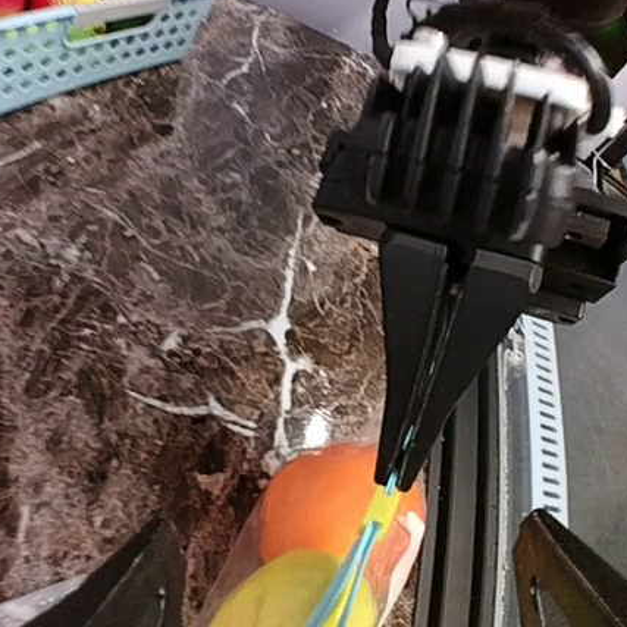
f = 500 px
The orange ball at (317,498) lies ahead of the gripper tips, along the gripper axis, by 69mm.
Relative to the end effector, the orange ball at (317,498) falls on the left.
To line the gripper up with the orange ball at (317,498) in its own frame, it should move 11mm to the left and 65mm down.
